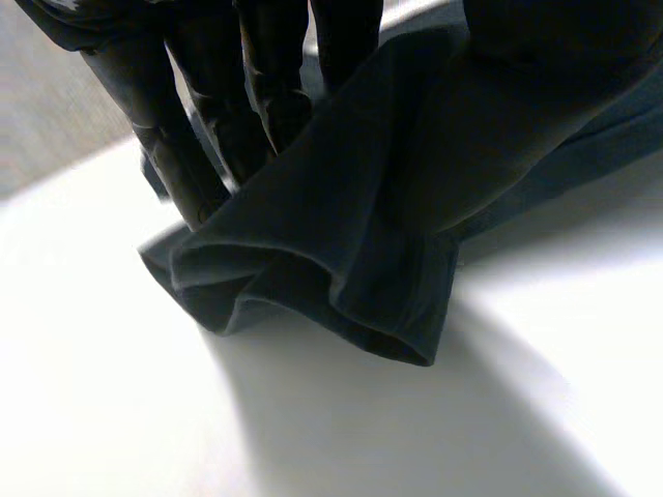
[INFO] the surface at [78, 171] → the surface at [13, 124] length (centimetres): 11
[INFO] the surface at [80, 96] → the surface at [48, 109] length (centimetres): 5
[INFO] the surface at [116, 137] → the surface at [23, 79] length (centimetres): 14
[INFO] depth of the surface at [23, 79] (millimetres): 591
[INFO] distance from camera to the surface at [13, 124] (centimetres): 61
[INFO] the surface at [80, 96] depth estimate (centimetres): 62
